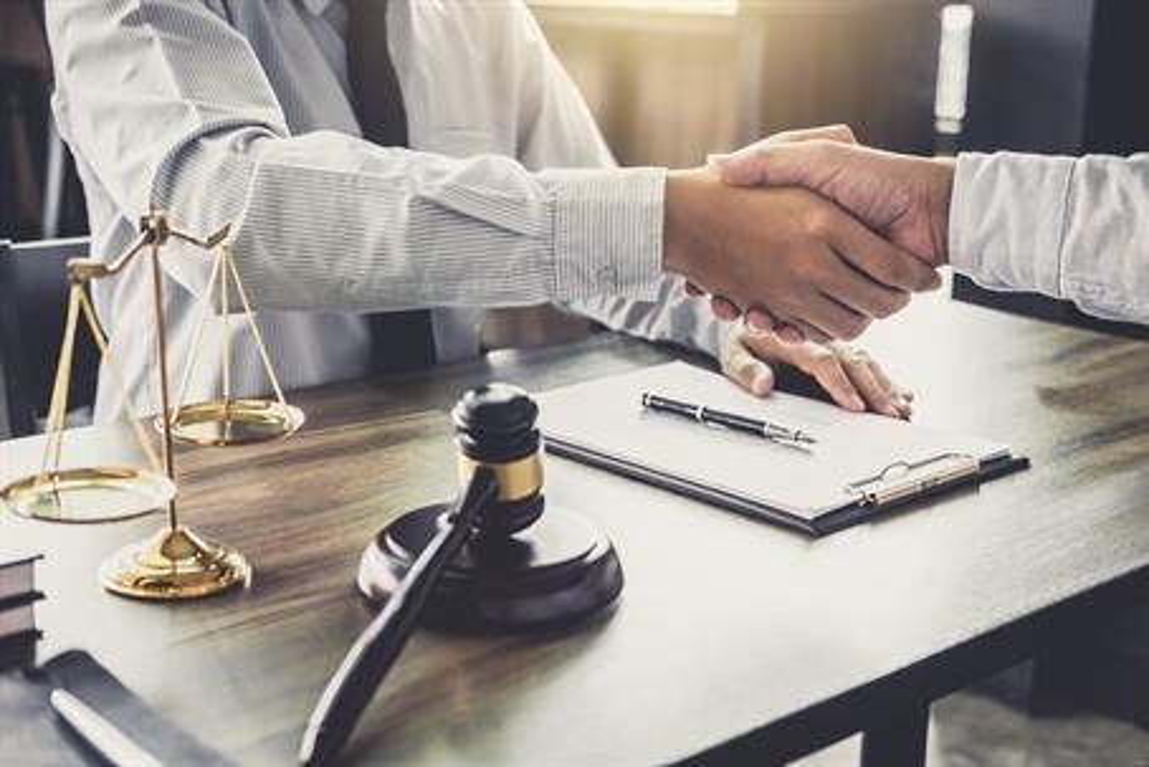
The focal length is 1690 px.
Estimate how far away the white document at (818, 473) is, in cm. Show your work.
Edge pixels: (537, 398), (1024, 464)
Physical size ~ 32.7 cm
Size in the image = sqrt((1024 - 537)**2 + (464 - 398)**2) = 491 px
Depth = focal length * physical size / size in the image = 1690 * 32.7 / 491 = 112.6 cm
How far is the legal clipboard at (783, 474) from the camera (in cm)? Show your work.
Edge pixels: (538, 396), (1027, 465)
Physical size ~ 32.9 cm
Size in the image = sqrt((1027 - 538)**2 + (465 - 396)**2) = 494 px
Depth = focal length * physical size / size in the image = 1690 * 32.9 / 494 = 112.6 cm
